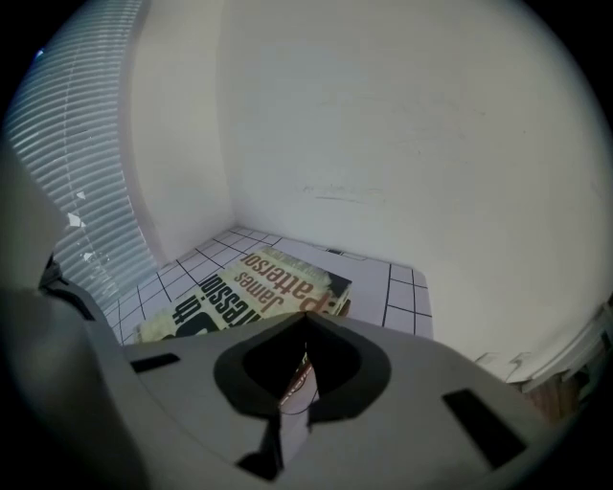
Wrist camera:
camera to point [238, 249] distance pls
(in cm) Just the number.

37.8

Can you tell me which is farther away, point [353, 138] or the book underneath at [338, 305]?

point [353, 138]

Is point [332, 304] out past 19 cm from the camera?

No.

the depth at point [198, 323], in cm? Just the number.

12.6

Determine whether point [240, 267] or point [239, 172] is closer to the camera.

point [240, 267]

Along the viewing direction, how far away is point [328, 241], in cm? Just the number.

36.3

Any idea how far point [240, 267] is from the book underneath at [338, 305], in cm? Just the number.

15.2

